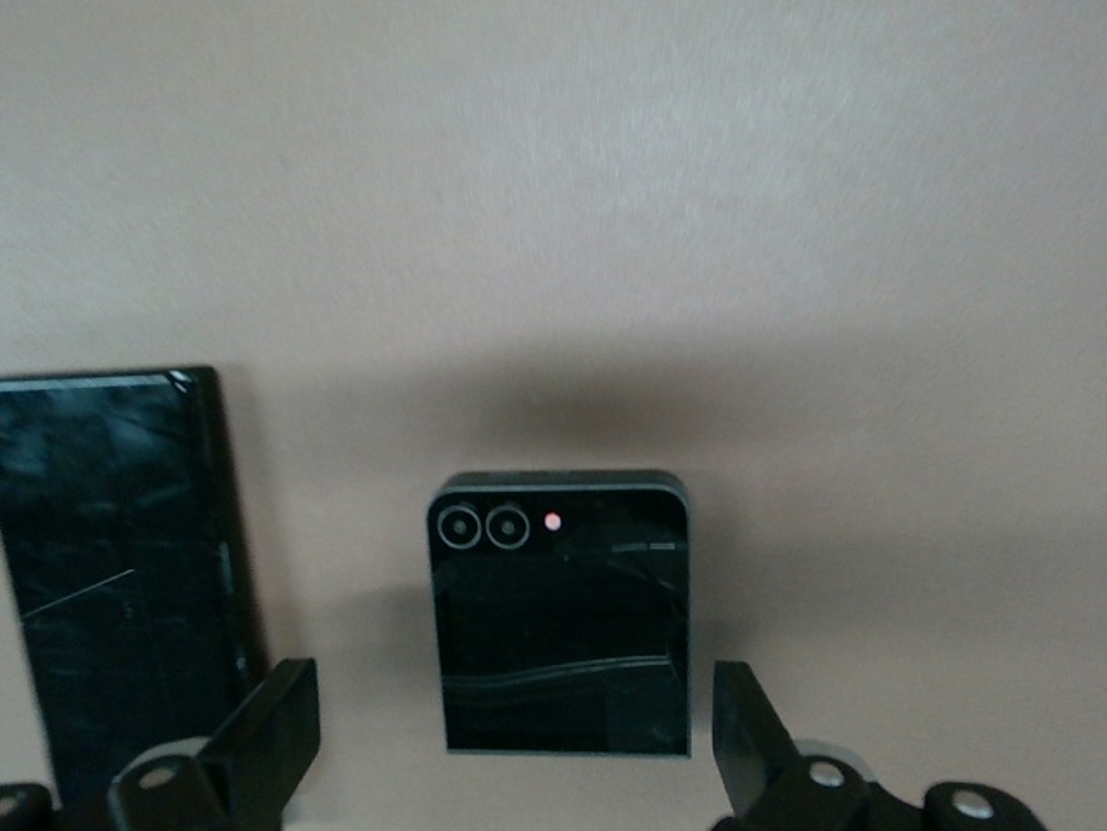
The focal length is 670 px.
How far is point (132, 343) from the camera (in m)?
0.19
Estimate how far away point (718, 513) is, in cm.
18.7
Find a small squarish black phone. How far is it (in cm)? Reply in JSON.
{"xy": [559, 570], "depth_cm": 18.1}
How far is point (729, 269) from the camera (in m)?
0.17
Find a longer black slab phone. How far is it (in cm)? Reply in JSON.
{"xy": [121, 528], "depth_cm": 19.3}
